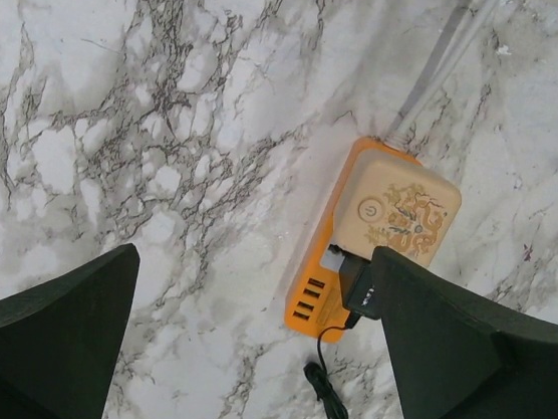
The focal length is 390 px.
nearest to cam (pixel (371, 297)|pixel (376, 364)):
Pixel (371, 297).
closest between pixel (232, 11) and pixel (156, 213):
Pixel (232, 11).
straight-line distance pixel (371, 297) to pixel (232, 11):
218 millimetres.
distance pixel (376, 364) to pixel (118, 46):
341 millimetres.
